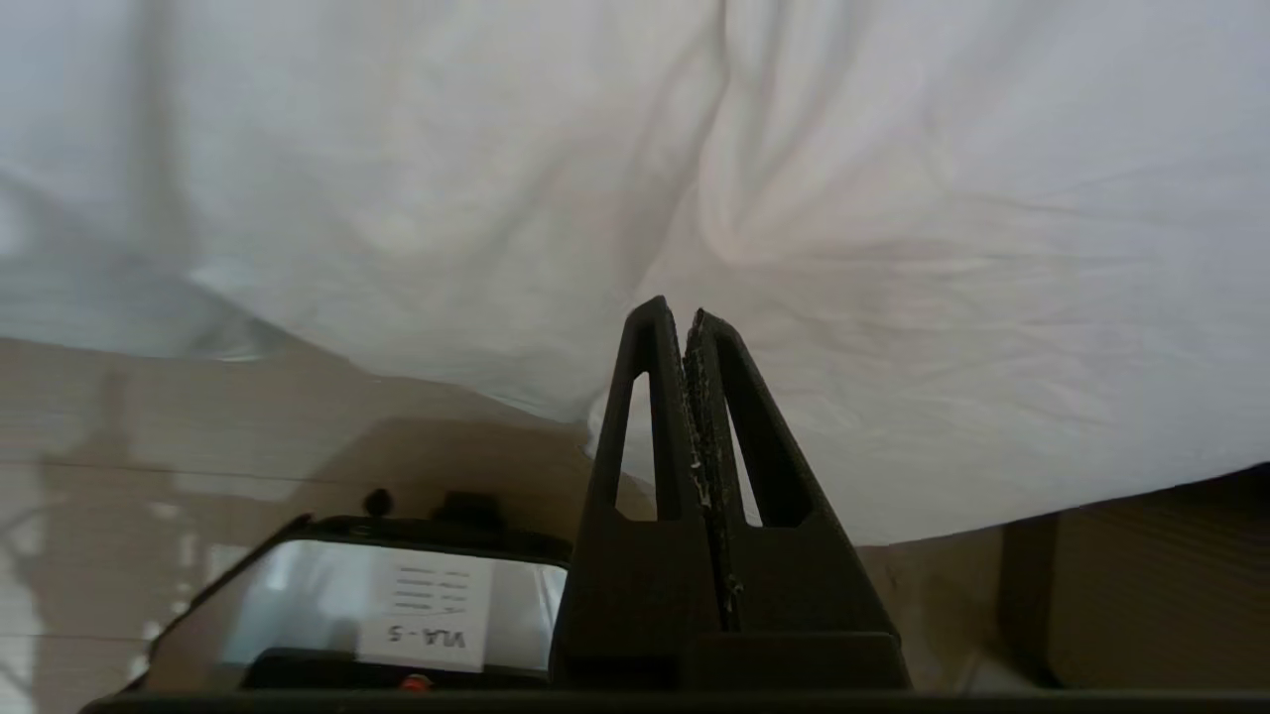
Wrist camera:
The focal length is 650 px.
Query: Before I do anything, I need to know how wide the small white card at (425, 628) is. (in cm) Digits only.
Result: 9
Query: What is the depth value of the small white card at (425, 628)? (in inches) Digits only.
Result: 21
